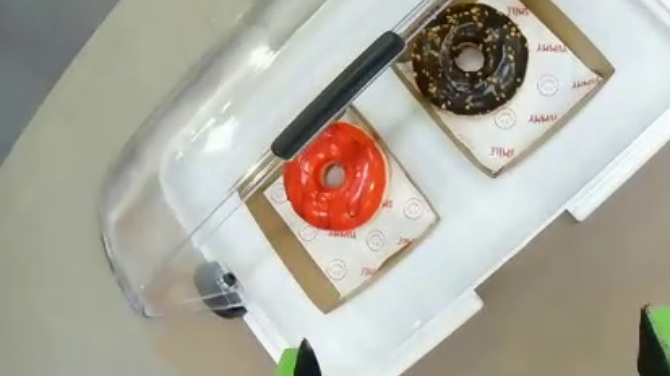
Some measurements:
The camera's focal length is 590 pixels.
Question: Which way should the wrist shift in the image, right or left, to go from hovering above the red donut at (336,179) to hovering above the chocolate donut at (469,25)?
Answer: right

Question: The donut box at (566,68) never gets reached by a sideways scan starting at the image centre if the scan goes which way, left or right?
Answer: left

Question: Looking from the camera, should the label 'the chocolate donut at (469,25) is on the left of the red donut at (336,179)' be rejected?
Answer: yes

Question: Reading the picture upward from its lower edge, which comes last, the chocolate donut at (469,25) or the red donut at (336,179)?
Answer: the chocolate donut

